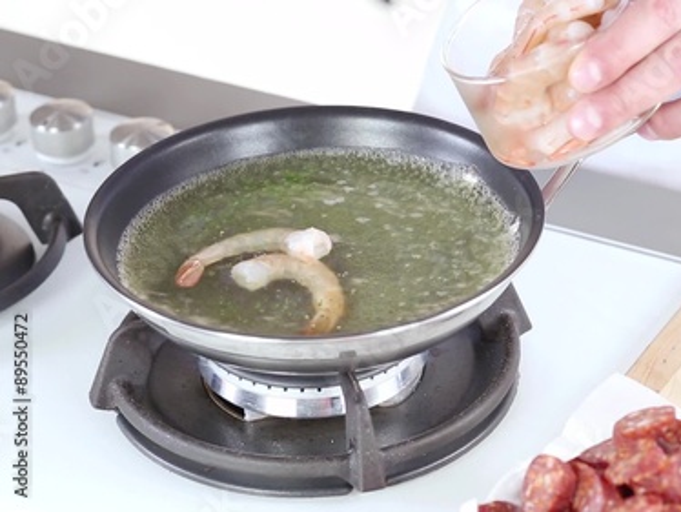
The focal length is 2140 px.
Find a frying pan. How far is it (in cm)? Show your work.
Pixel: (295, 139)
Edge pixels: (84, 226), (543, 219)
Size in pixels = sqrt((543 - 84)^2 + (226 - 219)^2) = 459 px
Actual size ≈ 26.4 cm
Distance = focal length * actual size / size in pixels = 2140 * 26.4 / 459 = 123.1 cm
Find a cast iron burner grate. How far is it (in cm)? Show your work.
Pixel: (314, 443)
Edge pixels: (95, 407), (510, 403)
Size in pixels = sqrt((510 - 95)^2 + (407 - 403)^2) = 415 px
Actual size ≈ 22.6 cm
Distance = focal length * actual size / size in pixels = 2140 * 22.6 / 415 = 116.5 cm
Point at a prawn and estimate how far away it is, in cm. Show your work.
Pixel: (254, 246)
Edge pixels: (177, 270), (328, 235)
Size in pixels = sqrt((328 - 177)^2 + (270 - 235)^2) = 155 px
Actual size ≈ 8.7 cm
Distance = focal length * actual size / size in pixels = 2140 * 8.7 / 155 = 120.1 cm
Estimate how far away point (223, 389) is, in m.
1.17
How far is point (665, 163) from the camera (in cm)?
148.8
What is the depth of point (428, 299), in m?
1.17
